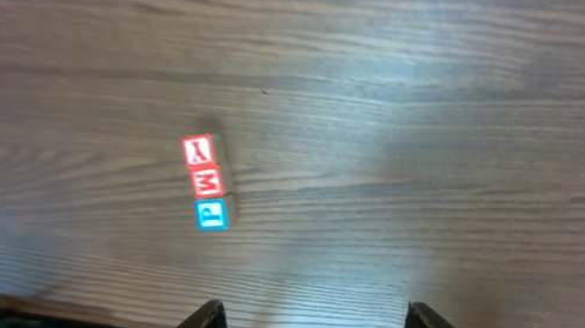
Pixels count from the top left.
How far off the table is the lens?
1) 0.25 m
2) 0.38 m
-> 2
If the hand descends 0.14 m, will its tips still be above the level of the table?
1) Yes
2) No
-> 1
